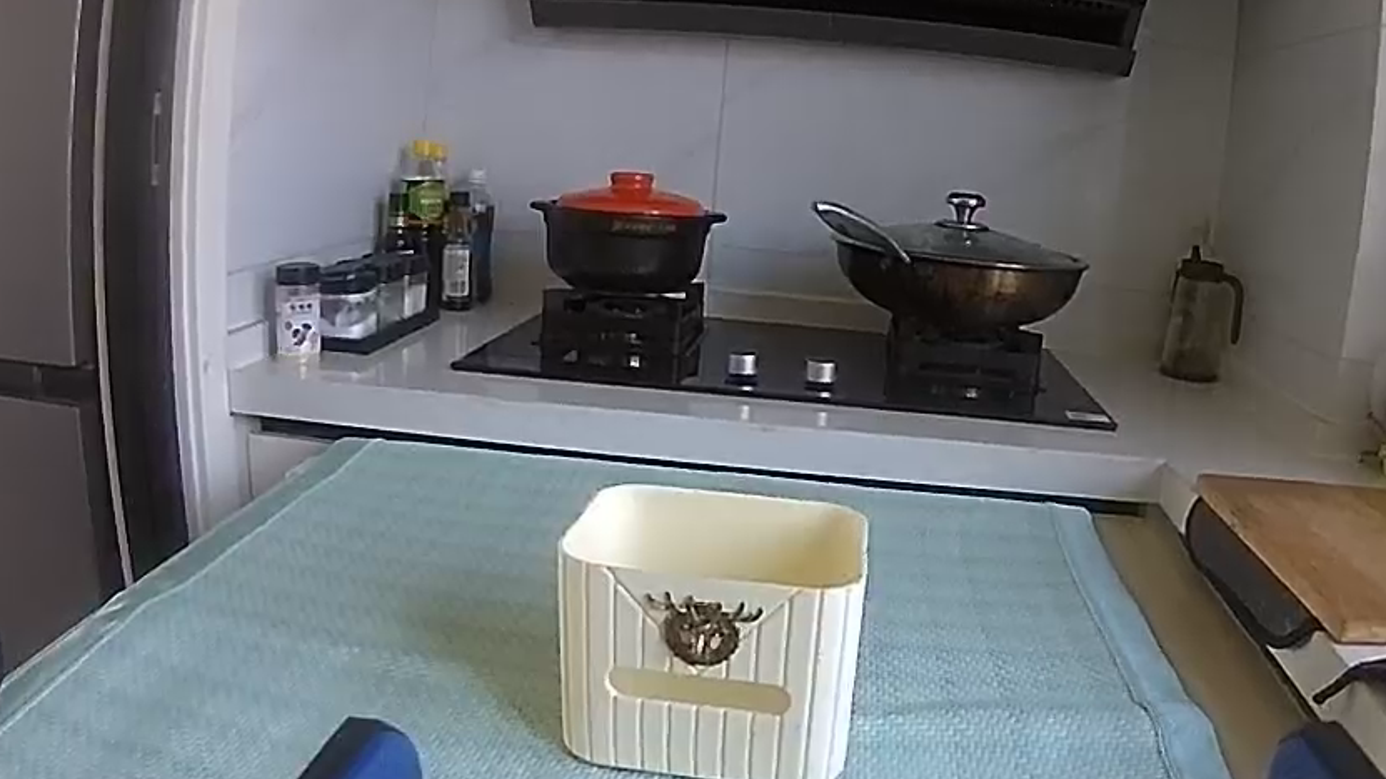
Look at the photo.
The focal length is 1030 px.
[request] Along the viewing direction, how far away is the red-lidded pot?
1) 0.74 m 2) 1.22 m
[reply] 2
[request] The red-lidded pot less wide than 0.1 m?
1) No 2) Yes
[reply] 1
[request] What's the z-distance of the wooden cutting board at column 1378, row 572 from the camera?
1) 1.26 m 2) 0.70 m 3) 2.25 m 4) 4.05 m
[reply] 2
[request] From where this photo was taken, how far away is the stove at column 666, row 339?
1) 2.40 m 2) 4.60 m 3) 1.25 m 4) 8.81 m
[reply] 3
